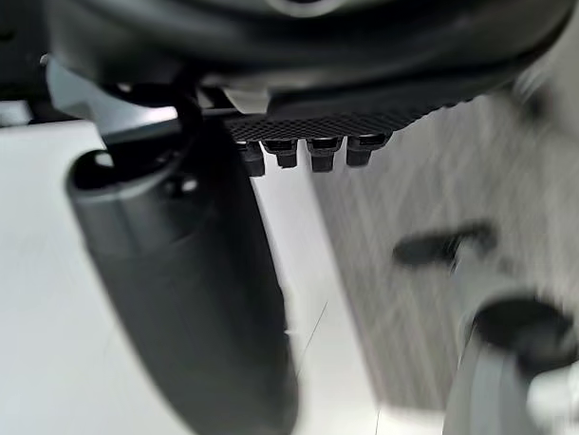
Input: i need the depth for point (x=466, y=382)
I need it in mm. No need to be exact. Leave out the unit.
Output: 266
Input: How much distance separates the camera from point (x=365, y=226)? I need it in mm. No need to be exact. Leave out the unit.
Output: 673
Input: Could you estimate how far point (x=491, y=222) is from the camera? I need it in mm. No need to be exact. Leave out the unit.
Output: 572
